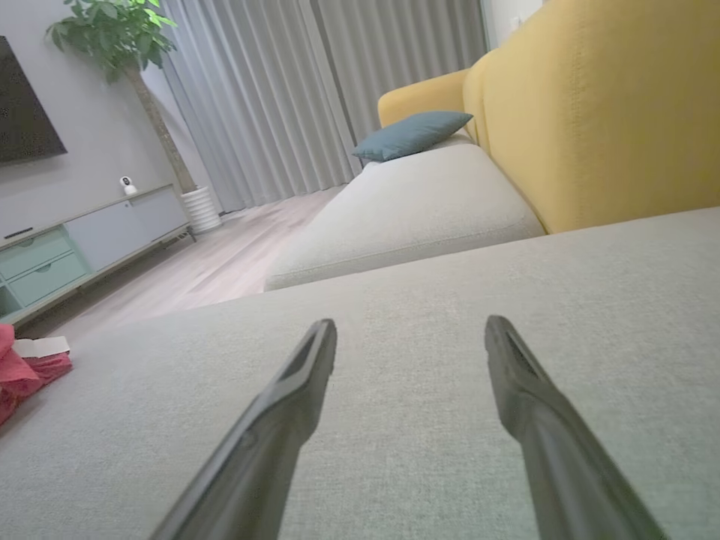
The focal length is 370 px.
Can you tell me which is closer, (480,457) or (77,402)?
(480,457)

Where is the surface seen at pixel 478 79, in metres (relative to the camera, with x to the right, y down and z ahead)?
(0.501, -0.806, 1.573)

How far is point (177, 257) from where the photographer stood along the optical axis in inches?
113.41

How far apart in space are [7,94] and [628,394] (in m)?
3.35

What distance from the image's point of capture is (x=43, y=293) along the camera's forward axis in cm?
210.0

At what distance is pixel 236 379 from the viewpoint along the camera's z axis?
329mm

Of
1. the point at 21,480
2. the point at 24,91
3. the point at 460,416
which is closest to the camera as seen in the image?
the point at 460,416

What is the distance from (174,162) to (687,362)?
382.3 cm

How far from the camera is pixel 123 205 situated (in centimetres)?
267.4

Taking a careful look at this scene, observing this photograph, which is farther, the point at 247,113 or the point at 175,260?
the point at 247,113

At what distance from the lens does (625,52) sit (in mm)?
438

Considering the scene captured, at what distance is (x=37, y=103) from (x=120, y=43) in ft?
2.71

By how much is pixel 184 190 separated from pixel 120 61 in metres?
1.04

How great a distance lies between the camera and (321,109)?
12.206ft

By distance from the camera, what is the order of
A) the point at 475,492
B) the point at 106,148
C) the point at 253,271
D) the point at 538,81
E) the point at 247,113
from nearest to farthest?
the point at 475,492 → the point at 538,81 → the point at 253,271 → the point at 106,148 → the point at 247,113

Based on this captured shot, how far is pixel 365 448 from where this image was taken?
0.22 metres

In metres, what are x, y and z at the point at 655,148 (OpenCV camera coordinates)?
(0.400, -0.167, 0.463)

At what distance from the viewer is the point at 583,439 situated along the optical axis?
62 mm

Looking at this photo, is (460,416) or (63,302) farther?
(63,302)

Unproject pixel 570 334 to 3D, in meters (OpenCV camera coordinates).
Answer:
(0.149, 0.046, 0.244)

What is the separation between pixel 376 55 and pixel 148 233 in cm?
242.6

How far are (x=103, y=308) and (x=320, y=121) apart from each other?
2506 millimetres

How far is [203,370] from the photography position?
1.202ft
